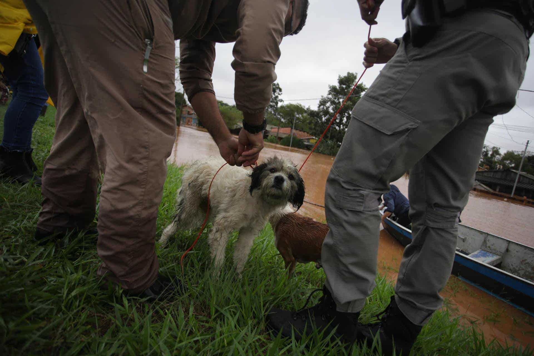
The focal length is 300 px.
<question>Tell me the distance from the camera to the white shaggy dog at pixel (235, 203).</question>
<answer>125.4 centimeters</answer>
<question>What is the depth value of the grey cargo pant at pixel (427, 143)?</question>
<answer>77.2 centimeters</answer>
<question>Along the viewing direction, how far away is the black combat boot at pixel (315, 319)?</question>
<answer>89.4 centimeters</answer>
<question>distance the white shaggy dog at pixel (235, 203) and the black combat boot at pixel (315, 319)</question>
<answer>55.7 centimeters</answer>
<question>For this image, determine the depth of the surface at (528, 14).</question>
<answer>71.7 centimeters</answer>
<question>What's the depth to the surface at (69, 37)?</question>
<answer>73.6 centimeters</answer>
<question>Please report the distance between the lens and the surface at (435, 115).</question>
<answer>75.0 centimeters</answer>
